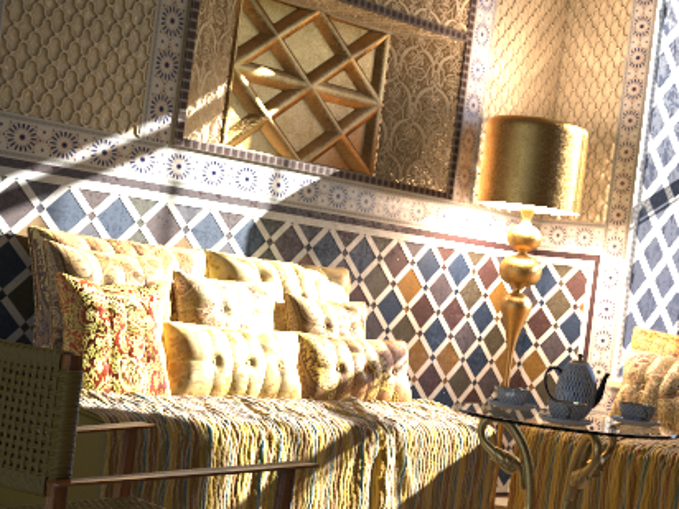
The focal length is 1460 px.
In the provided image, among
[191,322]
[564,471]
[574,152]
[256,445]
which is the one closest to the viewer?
[256,445]

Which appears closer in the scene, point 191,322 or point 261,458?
point 261,458

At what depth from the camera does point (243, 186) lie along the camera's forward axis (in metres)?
9.24

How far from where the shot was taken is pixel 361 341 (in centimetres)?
908

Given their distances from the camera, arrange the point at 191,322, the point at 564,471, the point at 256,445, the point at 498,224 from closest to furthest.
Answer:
the point at 256,445
the point at 191,322
the point at 564,471
the point at 498,224

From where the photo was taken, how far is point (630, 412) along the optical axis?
7.00 meters

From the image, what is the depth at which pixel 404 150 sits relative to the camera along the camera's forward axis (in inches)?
410

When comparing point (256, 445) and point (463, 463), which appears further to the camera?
point (463, 463)

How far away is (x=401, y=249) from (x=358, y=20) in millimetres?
1601

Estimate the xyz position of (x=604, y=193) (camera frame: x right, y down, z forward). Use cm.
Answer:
(199, -46, 1087)

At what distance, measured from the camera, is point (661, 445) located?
882 cm

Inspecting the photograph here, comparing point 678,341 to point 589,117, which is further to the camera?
point 589,117

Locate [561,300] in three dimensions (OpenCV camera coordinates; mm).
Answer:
(1691, 352, 11054)

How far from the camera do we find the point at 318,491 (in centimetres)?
801

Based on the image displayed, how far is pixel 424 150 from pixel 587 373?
12.6ft

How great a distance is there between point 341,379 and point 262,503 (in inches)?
49.8

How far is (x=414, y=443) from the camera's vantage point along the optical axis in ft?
27.9

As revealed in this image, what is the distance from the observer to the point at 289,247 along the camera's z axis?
955 cm

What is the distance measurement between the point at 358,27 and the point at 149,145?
214 centimetres

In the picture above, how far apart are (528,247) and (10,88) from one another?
3845mm

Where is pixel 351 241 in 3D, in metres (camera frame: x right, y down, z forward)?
(0.09, -0.09, 9.92)

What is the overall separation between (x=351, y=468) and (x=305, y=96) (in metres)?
2.87

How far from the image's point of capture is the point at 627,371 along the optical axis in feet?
31.7
